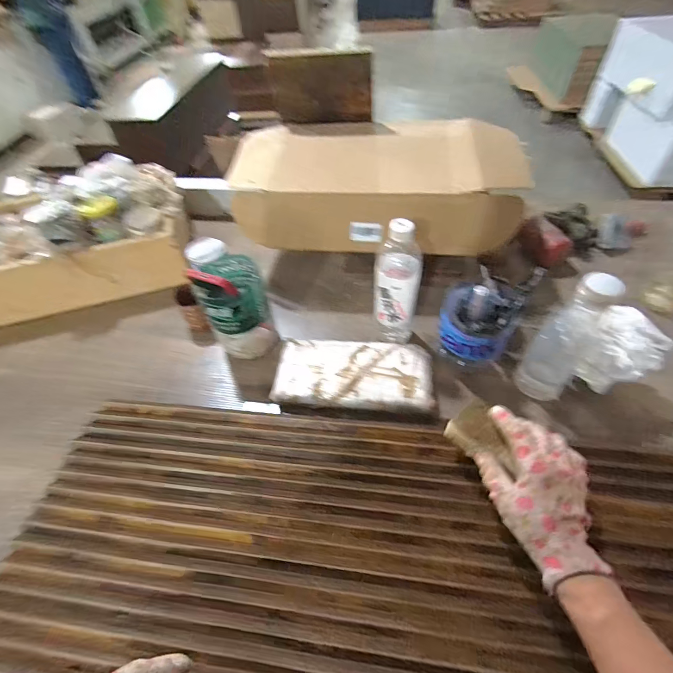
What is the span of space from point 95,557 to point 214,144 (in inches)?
33.98

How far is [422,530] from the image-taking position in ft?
1.309

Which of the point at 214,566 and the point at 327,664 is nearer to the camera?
the point at 327,664

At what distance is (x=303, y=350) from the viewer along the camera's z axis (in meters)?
0.567

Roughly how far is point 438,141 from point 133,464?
29.09 inches

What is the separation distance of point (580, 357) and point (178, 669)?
1.885 feet

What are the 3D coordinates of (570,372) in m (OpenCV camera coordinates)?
(0.337, 0.052, 0.513)

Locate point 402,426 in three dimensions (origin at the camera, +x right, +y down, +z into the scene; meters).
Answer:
(0.091, 0.124, 0.487)

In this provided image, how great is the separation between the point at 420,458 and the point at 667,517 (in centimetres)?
27.6

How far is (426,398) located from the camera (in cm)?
51.0

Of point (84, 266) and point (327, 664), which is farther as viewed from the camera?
point (84, 266)

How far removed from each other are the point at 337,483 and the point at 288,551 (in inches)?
3.52

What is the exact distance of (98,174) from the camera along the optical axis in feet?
2.457

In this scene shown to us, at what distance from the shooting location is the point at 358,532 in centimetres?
40.5

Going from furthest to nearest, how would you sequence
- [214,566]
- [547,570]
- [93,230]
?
[93,230], [214,566], [547,570]

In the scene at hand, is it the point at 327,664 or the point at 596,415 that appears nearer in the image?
the point at 327,664

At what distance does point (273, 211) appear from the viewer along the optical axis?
627 mm

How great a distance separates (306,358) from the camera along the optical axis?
1.827 ft

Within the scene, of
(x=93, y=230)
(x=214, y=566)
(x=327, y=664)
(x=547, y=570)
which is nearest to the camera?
(x=547, y=570)

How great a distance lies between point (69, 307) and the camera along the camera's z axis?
729mm

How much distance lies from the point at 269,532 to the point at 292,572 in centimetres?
4.9

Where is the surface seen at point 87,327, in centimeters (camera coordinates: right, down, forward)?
(-49.4, -1.9, 70.8)

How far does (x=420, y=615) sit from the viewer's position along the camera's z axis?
35.8cm
